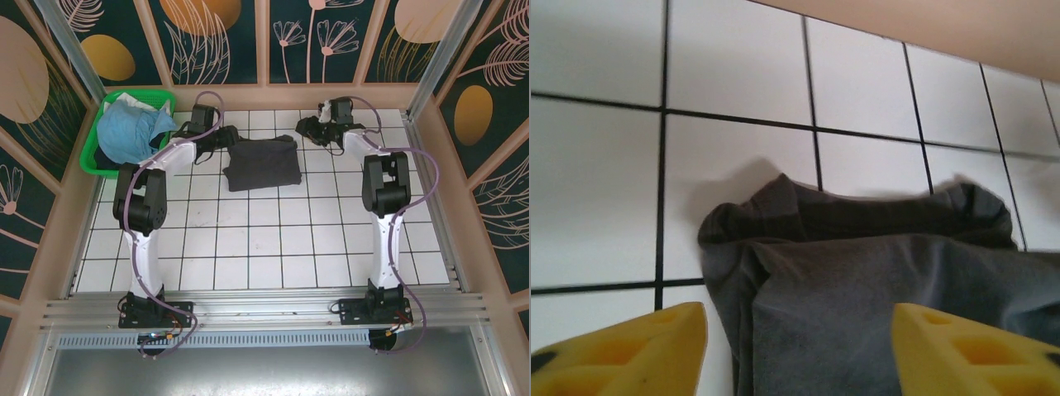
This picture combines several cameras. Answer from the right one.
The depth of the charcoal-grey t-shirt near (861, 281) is 15.9 cm.
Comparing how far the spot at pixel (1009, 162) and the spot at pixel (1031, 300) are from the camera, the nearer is the spot at pixel (1031, 300).
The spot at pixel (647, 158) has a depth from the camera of 18.2 cm.
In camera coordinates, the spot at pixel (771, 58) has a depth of 23.2 cm.
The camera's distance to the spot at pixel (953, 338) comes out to 7.0 cm.
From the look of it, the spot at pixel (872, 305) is 15.8 cm from the camera.
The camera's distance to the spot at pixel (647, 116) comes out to 18.8 cm.
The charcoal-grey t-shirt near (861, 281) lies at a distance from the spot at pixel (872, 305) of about 1.3 cm.
